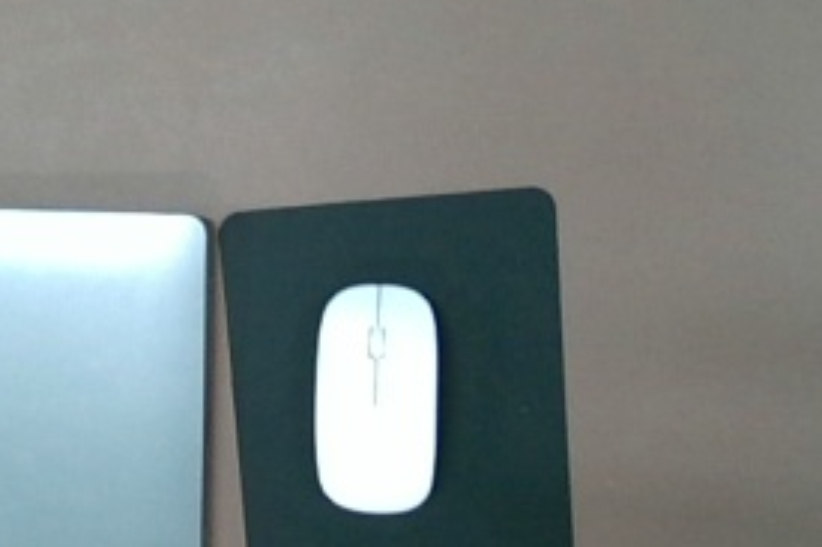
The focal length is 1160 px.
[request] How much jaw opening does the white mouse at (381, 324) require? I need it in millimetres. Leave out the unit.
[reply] 57
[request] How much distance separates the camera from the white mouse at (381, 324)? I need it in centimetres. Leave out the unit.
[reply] 55
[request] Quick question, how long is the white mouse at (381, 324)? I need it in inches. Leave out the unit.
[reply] 4
